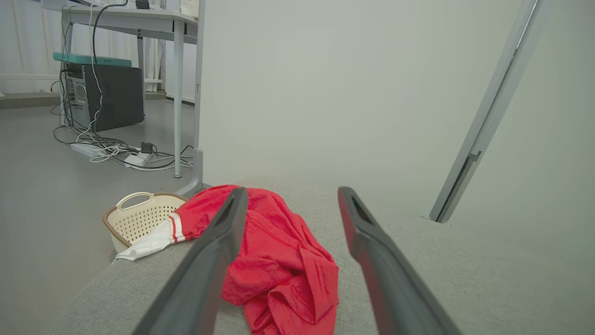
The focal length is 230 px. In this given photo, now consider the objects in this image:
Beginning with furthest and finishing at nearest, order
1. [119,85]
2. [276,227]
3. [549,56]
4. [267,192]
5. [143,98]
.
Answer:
[143,98] > [119,85] > [549,56] > [267,192] > [276,227]

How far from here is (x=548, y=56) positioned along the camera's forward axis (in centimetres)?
57.3

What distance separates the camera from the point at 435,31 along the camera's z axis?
63.5cm

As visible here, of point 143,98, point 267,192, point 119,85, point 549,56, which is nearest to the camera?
point 267,192

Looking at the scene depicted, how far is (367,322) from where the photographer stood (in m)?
0.233

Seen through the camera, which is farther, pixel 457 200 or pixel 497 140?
pixel 457 200

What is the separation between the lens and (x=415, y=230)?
42.4 centimetres

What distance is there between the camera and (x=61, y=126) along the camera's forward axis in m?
1.542

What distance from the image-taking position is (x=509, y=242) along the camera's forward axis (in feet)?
2.431

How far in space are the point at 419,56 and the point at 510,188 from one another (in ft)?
1.643

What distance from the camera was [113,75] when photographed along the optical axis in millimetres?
1605

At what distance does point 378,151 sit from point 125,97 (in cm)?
199.2

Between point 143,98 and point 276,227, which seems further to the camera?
point 143,98

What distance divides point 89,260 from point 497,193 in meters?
1.276

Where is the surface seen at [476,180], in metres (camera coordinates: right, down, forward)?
(0.572, 0.012, 0.721)

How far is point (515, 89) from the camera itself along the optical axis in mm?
620

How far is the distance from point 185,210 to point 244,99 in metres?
0.594

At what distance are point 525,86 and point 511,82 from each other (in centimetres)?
4.0

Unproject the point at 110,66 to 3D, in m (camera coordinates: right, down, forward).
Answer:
(-1.330, -0.783, 1.566)

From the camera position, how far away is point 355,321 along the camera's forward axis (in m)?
0.232

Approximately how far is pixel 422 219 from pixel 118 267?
0.524 meters

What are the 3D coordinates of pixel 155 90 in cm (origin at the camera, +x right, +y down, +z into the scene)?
(-174.4, -104.4, 274.2)

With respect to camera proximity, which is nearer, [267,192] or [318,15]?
[267,192]
